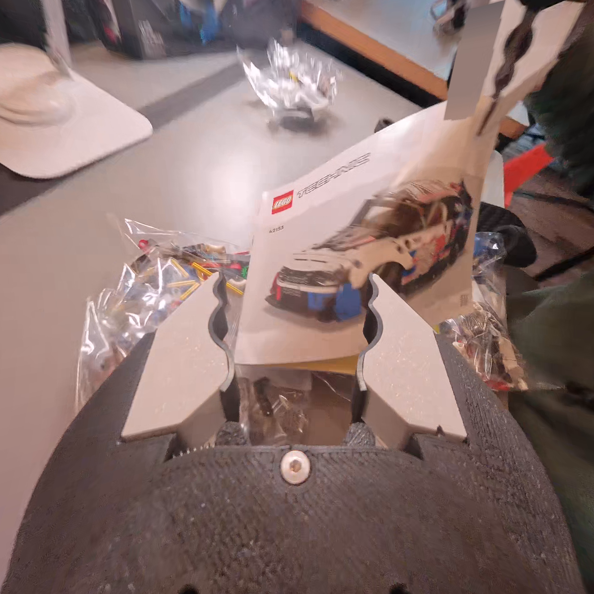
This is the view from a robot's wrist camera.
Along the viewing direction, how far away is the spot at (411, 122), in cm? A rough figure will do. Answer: approximately 22 cm
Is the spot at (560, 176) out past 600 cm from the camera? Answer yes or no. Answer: no
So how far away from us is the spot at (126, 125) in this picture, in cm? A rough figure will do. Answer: approximately 33 cm
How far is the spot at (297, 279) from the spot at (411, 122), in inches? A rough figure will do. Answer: approximately 7 in
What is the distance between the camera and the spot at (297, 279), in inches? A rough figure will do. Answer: approximately 8 in
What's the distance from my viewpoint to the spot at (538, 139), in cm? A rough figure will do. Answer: approximately 286 cm
